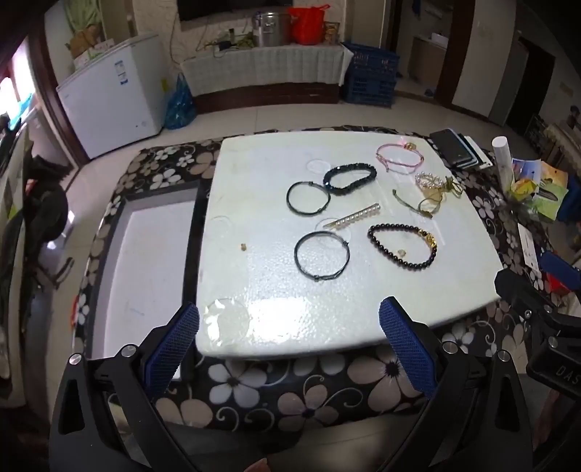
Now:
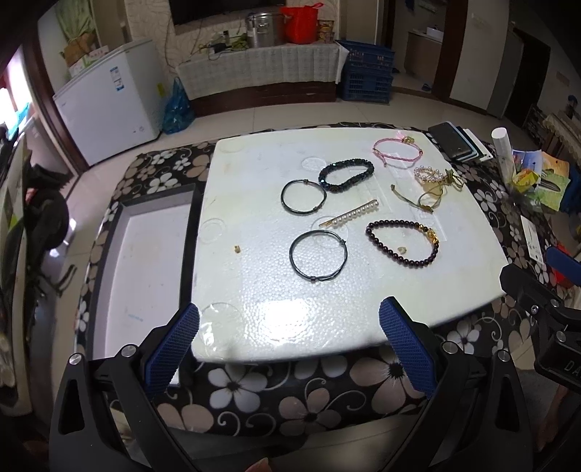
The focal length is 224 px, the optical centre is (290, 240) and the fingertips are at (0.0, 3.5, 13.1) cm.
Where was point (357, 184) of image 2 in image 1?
[360, 188]
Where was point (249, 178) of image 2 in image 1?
[256, 178]
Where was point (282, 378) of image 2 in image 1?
[281, 374]
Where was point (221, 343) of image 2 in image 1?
[226, 338]
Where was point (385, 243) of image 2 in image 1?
[386, 245]
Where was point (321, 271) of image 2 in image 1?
[324, 271]
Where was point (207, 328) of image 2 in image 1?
[212, 323]
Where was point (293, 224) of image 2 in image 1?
[298, 225]
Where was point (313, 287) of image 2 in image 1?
[316, 285]
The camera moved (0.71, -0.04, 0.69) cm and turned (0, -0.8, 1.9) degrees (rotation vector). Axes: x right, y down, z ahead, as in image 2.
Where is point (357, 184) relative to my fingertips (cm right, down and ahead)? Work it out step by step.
Match in image 1: (360, 188)
Lens distortion: small
Without the rotation = (360, 188) rotated by (0, 0.8, -1.9) degrees = (362, 185)
Parallax in x = 362 - 357 = 5 px, too small to triangulate
Depth by eye: about 22.9 cm
Right of the camera: about 7.2 cm
Down from the camera: about -6.0 cm
Offset = (right, down, depth) - fingertips = (7.2, -6.0, 22.9) - (0.0, 3.5, 13.1) = (7.2, -9.5, 9.8) cm
Would the fingertips close on that exact spot? no
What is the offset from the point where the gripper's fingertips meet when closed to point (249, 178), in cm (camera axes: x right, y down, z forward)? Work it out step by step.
Match in image 1: (256, 178)
Lens distortion: small
Without the rotation = (256, 178) rotated by (0, 0.8, -1.9) degrees = (257, 179)
Parallax in x = 257 - 249 = 8 px, too small to triangulate
Depth by eye: about 24.2 cm
Right of the camera: about -4.7 cm
Down from the camera: about -6.9 cm
Offset = (right, down, depth) - fingertips = (-4.7, -6.9, 24.2) - (0.0, 3.5, 13.1) = (-4.7, -10.4, 11.1) cm
Would the fingertips close on that exact spot? no
